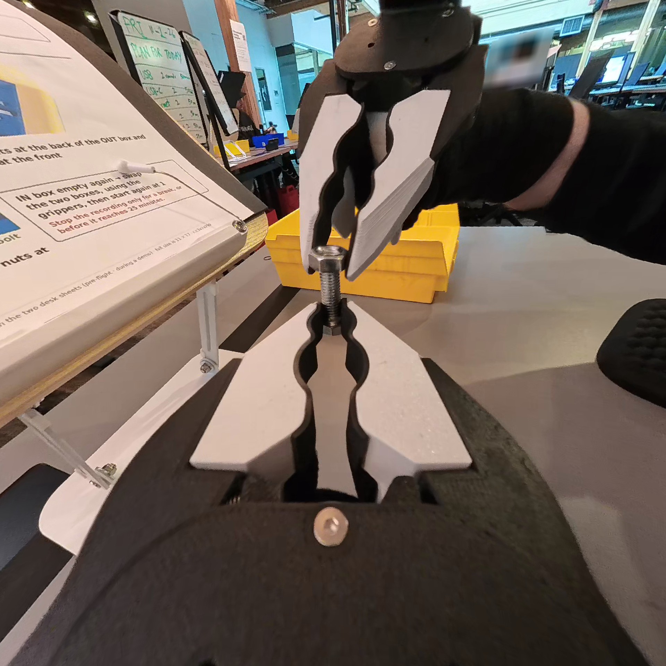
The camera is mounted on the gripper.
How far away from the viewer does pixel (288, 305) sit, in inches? 18 inches
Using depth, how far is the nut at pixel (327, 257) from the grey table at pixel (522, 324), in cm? 35 centimetres
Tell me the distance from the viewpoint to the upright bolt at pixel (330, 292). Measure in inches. 5 inches
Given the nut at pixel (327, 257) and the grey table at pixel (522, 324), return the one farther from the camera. The grey table
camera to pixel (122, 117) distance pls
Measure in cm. 23 centimetres
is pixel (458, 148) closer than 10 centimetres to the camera No
